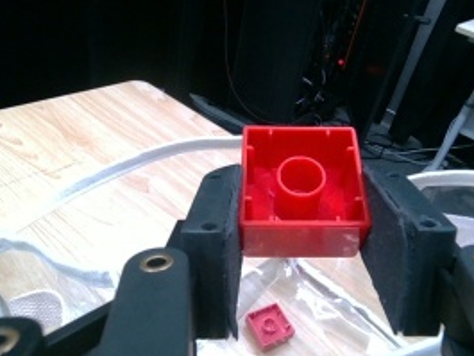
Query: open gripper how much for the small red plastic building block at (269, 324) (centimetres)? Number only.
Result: 2.9
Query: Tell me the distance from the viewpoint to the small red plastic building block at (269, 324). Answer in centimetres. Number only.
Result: 33.3
